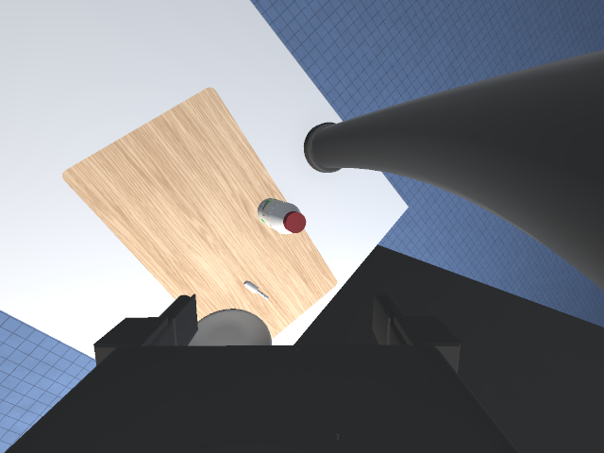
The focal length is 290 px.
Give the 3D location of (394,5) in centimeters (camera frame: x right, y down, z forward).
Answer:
(40.5, -97.5, 129.4)

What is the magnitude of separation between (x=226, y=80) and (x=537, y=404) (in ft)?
2.479

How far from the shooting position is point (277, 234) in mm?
548

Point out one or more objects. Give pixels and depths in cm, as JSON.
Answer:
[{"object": "plug", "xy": [254, 289], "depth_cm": 53.4}, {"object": "bottle", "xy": [281, 216], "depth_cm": 42.5}]

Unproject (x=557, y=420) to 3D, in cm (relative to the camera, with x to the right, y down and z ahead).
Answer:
(41.4, 31.5, 47.7)

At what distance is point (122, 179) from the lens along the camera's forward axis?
44.2 centimetres

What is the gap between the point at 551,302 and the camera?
2.134 m

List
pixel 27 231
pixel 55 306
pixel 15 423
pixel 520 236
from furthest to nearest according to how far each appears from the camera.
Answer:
pixel 520 236, pixel 15 423, pixel 55 306, pixel 27 231

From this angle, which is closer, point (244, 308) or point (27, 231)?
point (27, 231)

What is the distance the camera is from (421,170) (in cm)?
21.8

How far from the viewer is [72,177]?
41.9 centimetres

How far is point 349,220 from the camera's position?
1.971 feet

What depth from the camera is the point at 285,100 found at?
1.682 feet

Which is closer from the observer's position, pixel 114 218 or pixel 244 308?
pixel 114 218

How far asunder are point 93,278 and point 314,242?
0.371m

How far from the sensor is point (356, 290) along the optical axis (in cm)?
102.3

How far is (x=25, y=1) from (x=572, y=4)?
254.4 cm

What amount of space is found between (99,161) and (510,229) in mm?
2126
